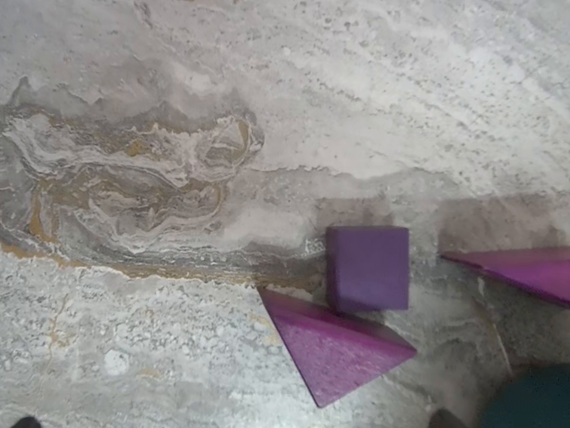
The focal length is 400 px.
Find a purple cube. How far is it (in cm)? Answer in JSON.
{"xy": [367, 251], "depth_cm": 15.4}
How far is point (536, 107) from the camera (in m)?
0.17
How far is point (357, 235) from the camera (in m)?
0.15
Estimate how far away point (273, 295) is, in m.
0.16
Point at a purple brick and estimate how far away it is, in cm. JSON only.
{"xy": [343, 351], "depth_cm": 14.0}
